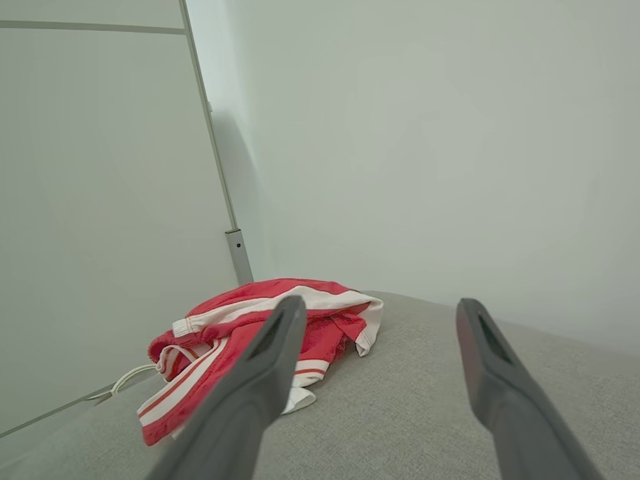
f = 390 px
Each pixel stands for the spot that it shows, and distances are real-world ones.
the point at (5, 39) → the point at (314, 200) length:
635 mm.
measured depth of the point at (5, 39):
764 mm.
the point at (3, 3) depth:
753 mm.
